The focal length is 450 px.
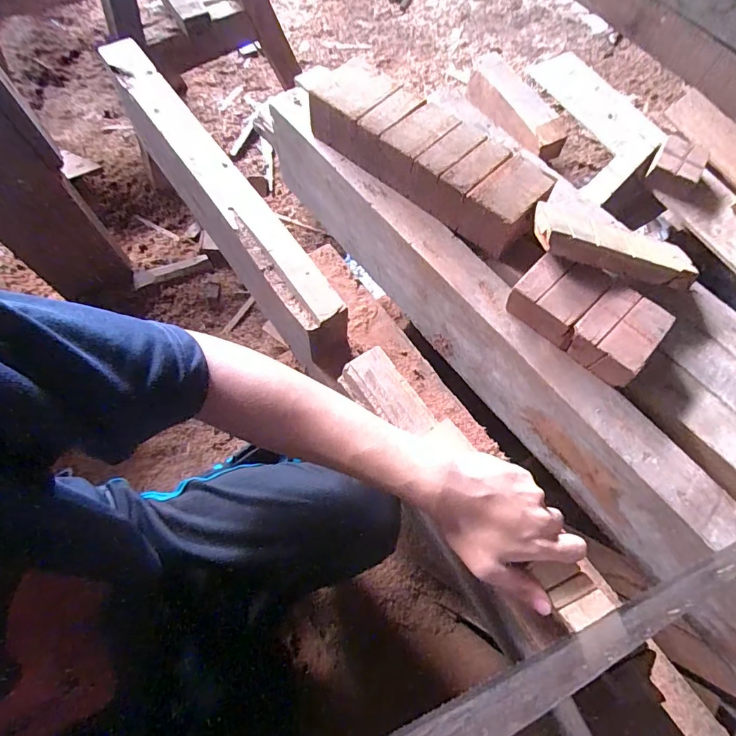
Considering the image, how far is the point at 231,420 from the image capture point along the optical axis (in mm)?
354

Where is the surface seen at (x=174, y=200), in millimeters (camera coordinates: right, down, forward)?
(-493, -427, 1143)

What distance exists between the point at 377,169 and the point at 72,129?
1186mm

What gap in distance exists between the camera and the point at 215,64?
1.274 meters

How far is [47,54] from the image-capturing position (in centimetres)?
144.1

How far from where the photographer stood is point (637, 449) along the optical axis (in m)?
0.423

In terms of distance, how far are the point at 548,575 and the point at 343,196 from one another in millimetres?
483

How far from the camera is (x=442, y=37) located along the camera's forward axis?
1388 mm

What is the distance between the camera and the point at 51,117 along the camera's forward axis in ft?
4.167

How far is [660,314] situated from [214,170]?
52.3cm

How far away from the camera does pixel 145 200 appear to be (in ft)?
3.740

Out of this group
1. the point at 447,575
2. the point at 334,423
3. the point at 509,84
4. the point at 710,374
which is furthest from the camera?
the point at 509,84

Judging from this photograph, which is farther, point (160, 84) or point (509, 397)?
point (160, 84)

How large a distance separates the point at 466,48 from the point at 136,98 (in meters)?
1.149

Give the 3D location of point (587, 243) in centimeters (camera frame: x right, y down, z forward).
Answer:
(21.2, -12.1, 43.4)

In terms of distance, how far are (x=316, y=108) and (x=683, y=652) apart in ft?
3.031

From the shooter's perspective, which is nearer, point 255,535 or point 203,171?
point 255,535

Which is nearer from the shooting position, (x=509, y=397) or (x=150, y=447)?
(x=509, y=397)

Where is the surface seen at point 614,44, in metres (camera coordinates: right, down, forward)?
(0.770, -1.009, 1.403)

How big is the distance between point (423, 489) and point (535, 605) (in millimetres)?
126

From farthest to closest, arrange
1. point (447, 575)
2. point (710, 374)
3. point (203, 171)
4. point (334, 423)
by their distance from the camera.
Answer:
point (447, 575) → point (203, 171) → point (710, 374) → point (334, 423)

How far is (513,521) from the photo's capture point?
13.28 inches

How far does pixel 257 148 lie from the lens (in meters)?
1.194
